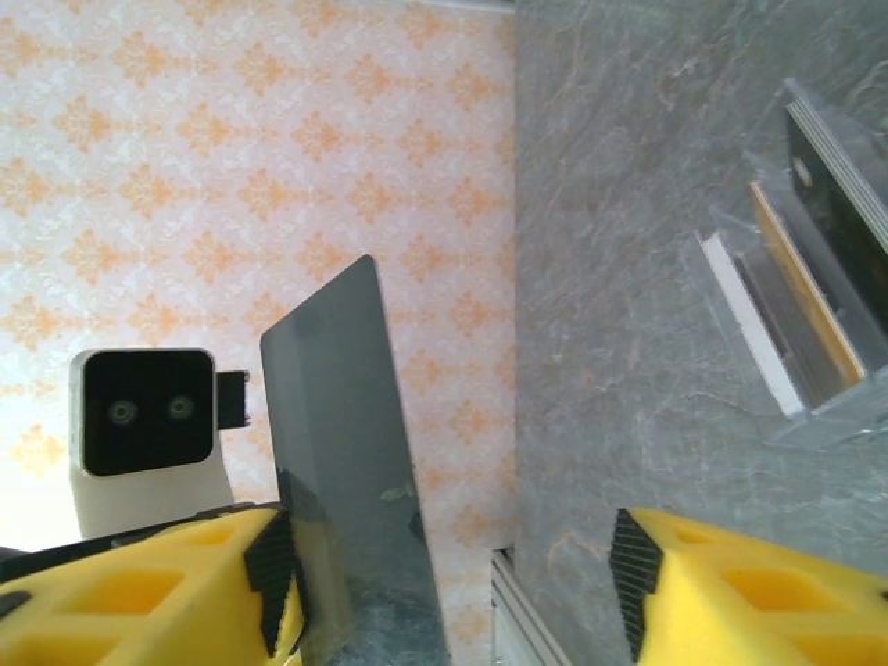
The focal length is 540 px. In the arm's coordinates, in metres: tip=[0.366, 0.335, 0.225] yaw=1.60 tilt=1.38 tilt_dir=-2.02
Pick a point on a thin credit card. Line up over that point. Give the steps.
Thin credit card: at (340, 446)
Where the gripper would land: (451, 532)
Gap right in the image ≈ -0.012 m
Gap up in the image ≈ 0.013 m
Image right, in the arm's axes = (cos(yaw), sin(yaw)) = (cos(1.60), sin(1.60)) = (-0.029, 1.000)
Image up, in the arm's axes = (-sin(yaw), cos(yaw)) = (-1.000, -0.029)
Move = gap right · image right + gap up · image up = -0.012 · (-0.029, 1.000) + 0.013 · (-1.000, -0.029) = (-0.013, -0.012) m
New position = tip + move = (0.366, 0.335) + (-0.013, -0.012) = (0.353, 0.323) m
Length of the move = √((-0.013)² + (-0.012)²) = 0.018 m
Lined up before moving (within 0.02 m)? 0.018 < 0.02, so yes
